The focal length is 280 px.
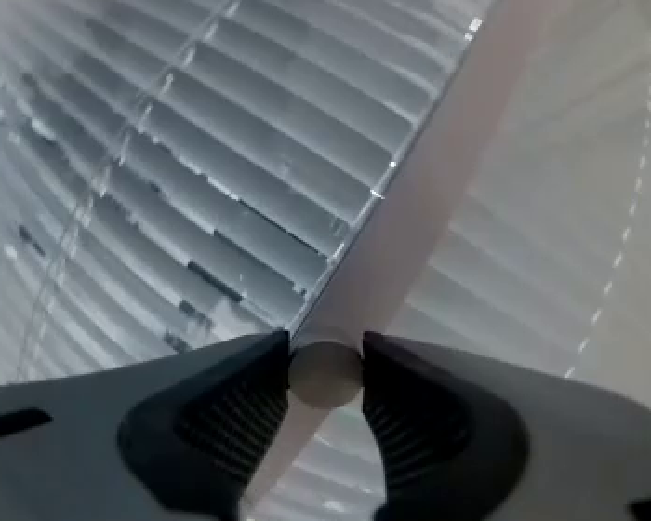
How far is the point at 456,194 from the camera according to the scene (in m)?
0.118

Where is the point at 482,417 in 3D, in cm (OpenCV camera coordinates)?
(3.5, 3.7, 5.8)

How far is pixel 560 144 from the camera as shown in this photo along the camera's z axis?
5.81 inches

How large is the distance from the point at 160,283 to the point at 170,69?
5.19 inches

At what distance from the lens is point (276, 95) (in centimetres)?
14.1

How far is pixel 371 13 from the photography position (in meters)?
0.134

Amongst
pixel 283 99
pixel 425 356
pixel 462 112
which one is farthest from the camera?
pixel 283 99

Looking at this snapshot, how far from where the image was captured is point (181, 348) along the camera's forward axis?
0.517 ft

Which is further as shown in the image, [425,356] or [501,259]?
[501,259]

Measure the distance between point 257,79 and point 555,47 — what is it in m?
0.229

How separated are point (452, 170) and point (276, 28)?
0.137 metres

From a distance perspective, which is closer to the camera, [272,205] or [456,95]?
[456,95]

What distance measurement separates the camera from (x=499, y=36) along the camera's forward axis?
4.22 inches

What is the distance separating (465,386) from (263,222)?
4.71 inches

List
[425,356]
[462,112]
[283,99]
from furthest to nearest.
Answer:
[283,99] > [462,112] > [425,356]

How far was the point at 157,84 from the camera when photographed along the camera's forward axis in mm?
137

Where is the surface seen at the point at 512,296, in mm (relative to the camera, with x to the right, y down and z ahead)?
(113, 26, 156)

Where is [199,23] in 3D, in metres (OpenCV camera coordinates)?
(-0.085, -0.149, 0.132)

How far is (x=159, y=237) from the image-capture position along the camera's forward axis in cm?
15.0

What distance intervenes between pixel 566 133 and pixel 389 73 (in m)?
0.136

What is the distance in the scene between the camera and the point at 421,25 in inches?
5.36

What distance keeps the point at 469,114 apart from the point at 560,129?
10.3 centimetres

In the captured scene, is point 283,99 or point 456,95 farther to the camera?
point 283,99
